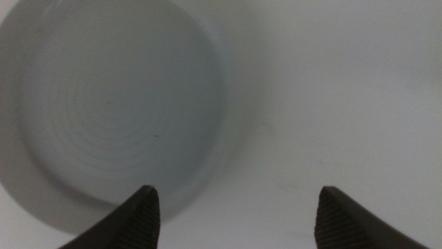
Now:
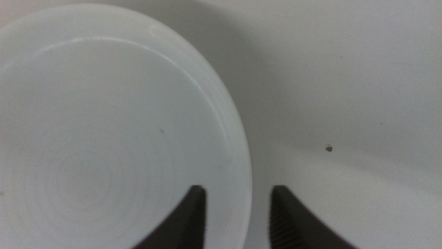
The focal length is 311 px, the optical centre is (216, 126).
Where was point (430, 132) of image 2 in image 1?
out of view
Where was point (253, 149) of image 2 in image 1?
out of view
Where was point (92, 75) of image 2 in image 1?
out of view
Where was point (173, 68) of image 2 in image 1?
out of view
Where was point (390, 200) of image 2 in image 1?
out of view
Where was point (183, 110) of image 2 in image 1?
out of view
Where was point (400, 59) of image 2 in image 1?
out of view
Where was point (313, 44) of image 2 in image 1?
out of view
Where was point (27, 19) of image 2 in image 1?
out of view
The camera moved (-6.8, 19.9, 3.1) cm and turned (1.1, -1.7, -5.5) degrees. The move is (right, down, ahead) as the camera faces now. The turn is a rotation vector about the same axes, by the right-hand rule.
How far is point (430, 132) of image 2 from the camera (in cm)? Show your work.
Match in image 1: out of view, so can't triangulate
Estimated depth ≈ 14.8 cm
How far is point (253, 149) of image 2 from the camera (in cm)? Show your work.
Match in image 1: out of view, so can't triangulate
Estimated depth ≈ 16.1 cm
